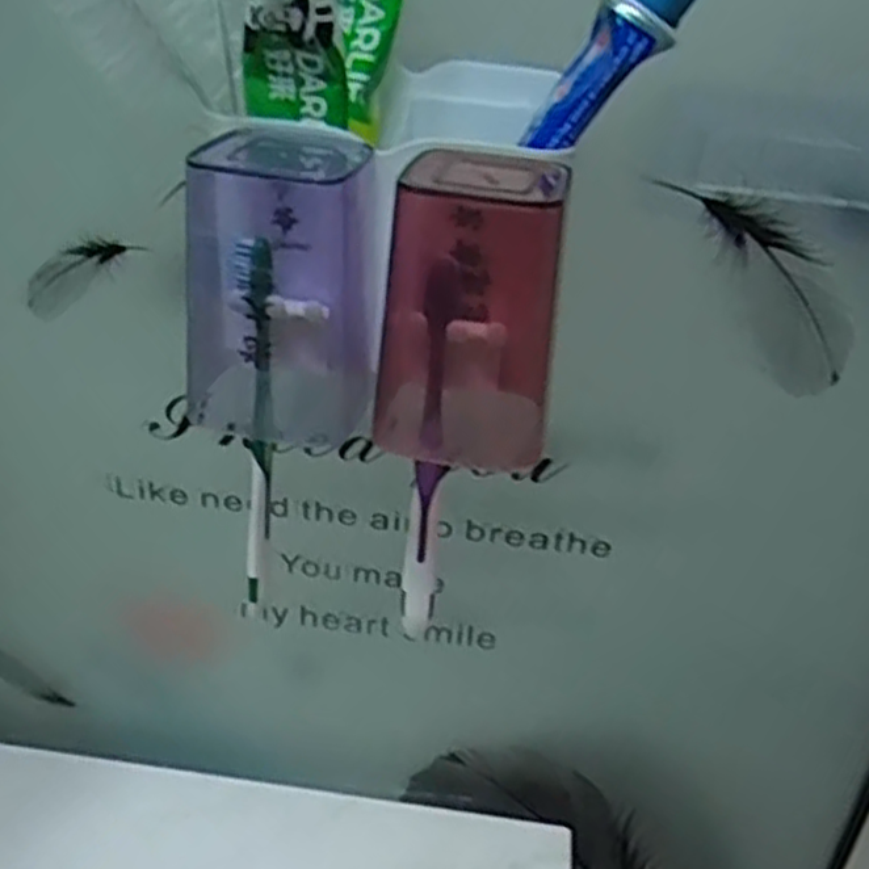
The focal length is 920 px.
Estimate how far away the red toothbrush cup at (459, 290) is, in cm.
34.5
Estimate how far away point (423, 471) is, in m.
0.393
